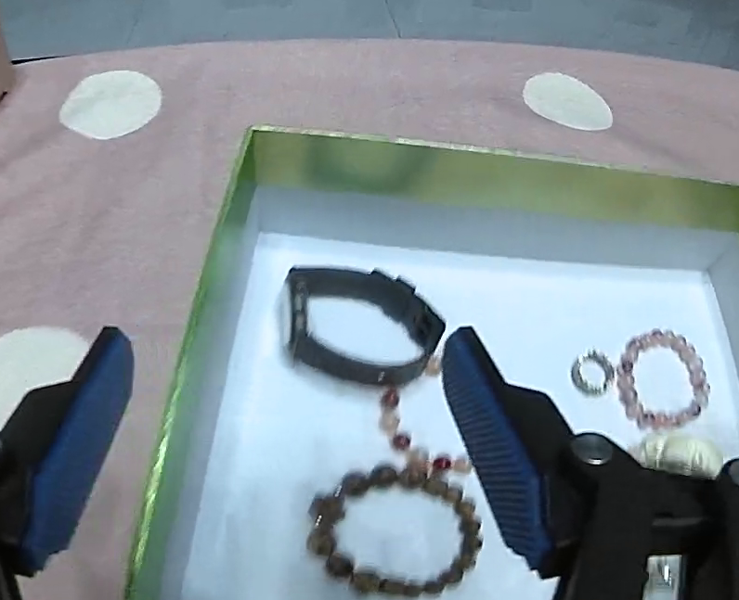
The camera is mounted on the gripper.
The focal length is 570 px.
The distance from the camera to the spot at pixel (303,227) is 28.3 cm.
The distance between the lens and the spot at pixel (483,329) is 27.7 cm.
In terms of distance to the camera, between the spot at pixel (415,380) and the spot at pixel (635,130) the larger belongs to the spot at pixel (635,130).
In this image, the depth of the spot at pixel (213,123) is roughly 33.6 cm.
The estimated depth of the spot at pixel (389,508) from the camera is 22.5 cm.
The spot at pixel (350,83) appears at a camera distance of 36.9 cm.
